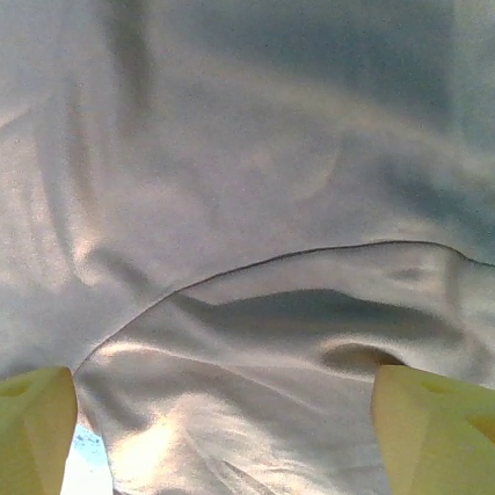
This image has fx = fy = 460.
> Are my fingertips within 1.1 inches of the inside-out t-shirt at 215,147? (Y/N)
N
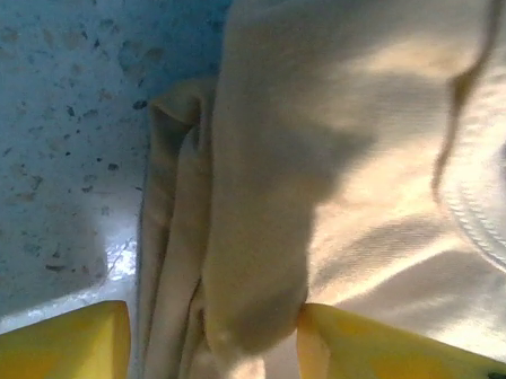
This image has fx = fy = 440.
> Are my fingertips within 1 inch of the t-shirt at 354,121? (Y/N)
N
